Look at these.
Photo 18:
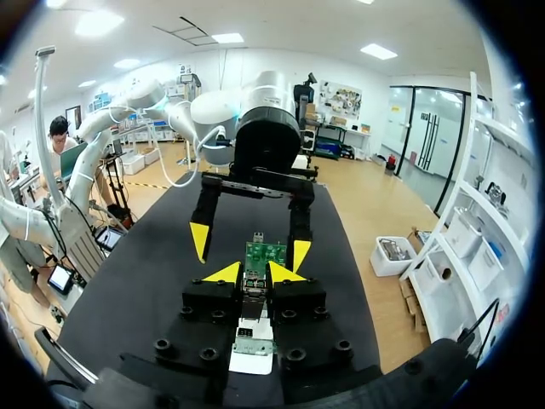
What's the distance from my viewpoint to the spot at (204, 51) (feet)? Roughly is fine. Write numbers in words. Ten feet.
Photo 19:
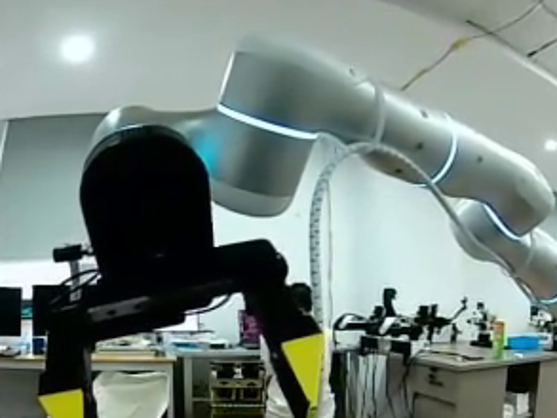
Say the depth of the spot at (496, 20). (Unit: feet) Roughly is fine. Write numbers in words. Six feet.
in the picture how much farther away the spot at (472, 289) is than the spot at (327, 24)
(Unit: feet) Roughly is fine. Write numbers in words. Five feet.
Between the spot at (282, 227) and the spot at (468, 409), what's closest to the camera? The spot at (468, 409).
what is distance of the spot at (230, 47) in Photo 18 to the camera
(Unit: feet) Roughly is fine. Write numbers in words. Ten feet.
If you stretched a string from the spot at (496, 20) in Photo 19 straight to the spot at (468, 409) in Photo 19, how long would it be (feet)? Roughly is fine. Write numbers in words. Seven feet.
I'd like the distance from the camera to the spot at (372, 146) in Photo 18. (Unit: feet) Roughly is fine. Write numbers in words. Thirteen feet.
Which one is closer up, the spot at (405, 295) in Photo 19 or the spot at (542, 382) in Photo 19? The spot at (542, 382) in Photo 19.
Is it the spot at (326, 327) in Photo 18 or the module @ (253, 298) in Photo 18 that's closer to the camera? The spot at (326, 327) in Photo 18.
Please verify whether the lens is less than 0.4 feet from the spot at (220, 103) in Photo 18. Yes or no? No.
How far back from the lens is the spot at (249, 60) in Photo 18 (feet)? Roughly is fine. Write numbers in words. Eleven feet.
